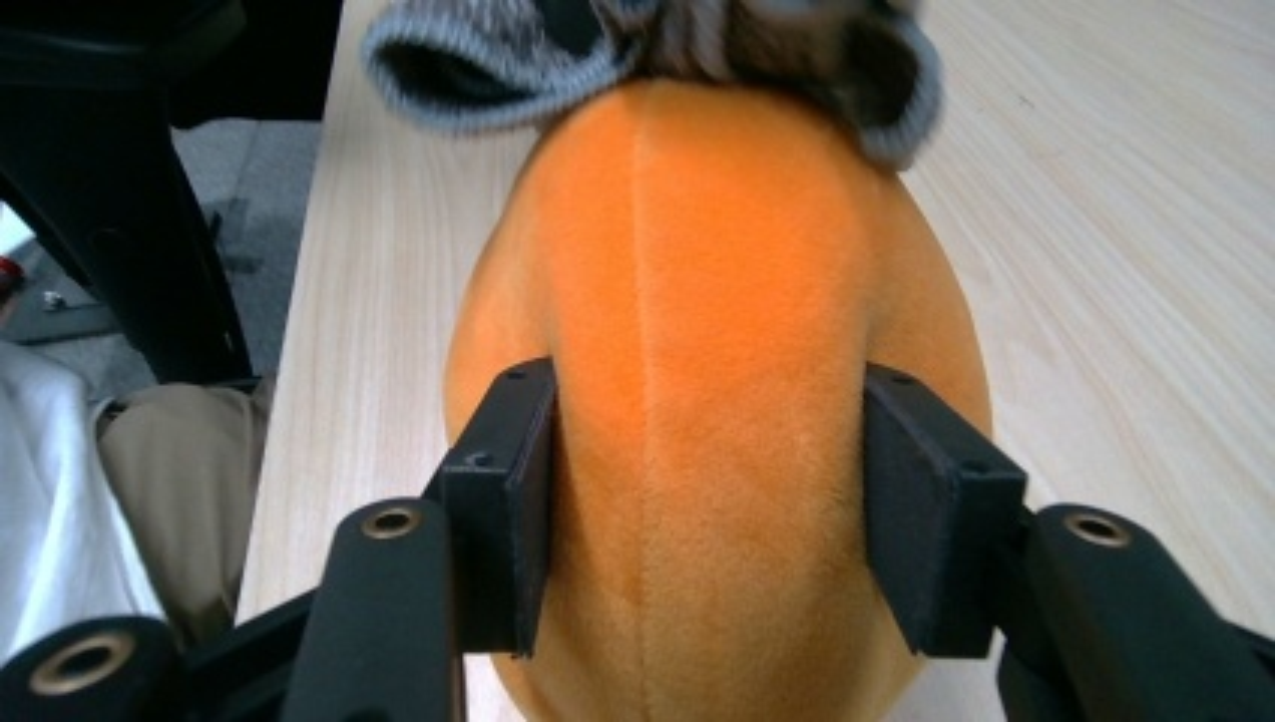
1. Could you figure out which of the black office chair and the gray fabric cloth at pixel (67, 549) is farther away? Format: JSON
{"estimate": "black office chair"}
